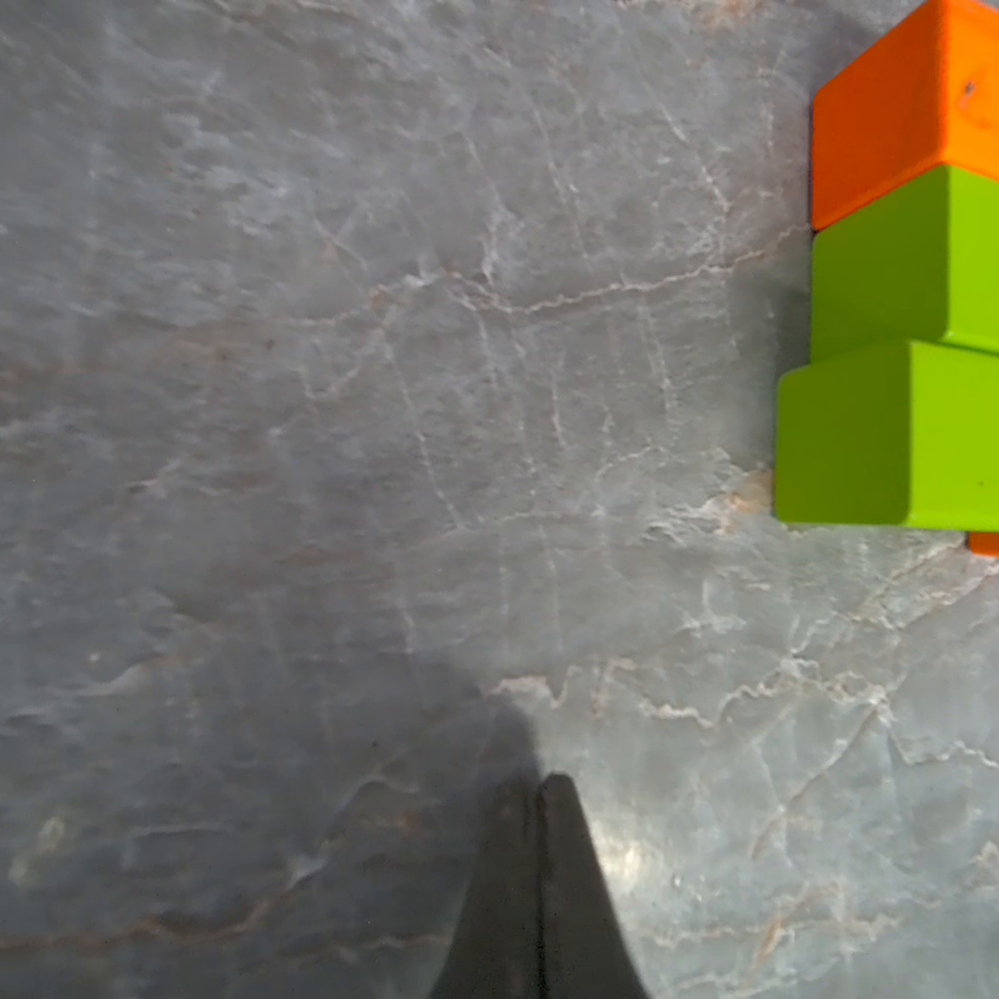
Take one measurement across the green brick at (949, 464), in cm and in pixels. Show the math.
Real size ≈ 2.9 cm
Endpoints: (946, 528), (955, 348)
Size in pixels = √((955 − 946)² + (528 − 348)²) = 180 px
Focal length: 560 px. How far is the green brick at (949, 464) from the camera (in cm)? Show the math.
Distance = focal length × real size / size in pixels = 560 × 2.9 / 180 = 9.0 cm
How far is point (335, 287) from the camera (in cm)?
9.1
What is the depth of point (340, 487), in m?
0.090
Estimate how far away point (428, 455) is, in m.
0.095
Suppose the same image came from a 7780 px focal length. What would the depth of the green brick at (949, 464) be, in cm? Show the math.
Distance = focal length × real size / size in pixels = 7780 × 2.9 / 180 = 125.3 cm
